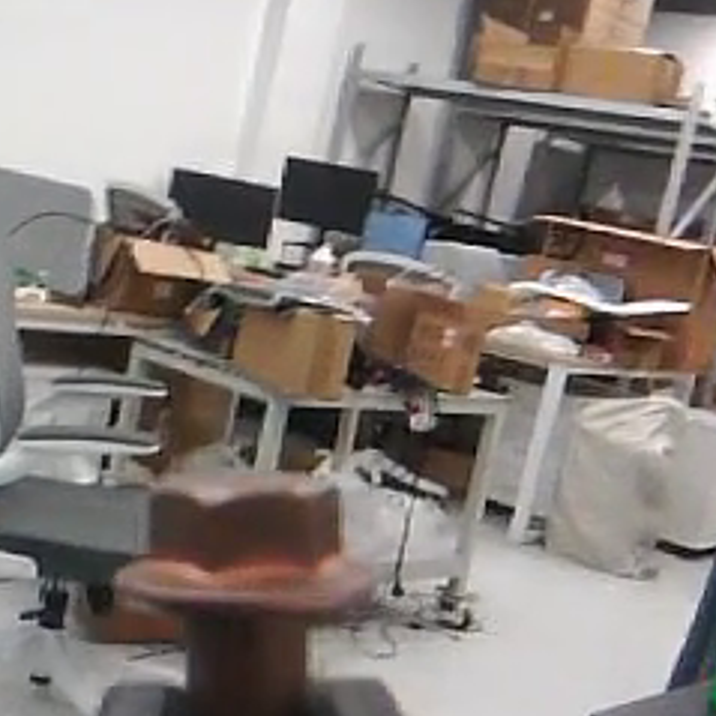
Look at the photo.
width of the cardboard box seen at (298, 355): 0.28 m
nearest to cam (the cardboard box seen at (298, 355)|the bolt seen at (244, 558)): The bolt
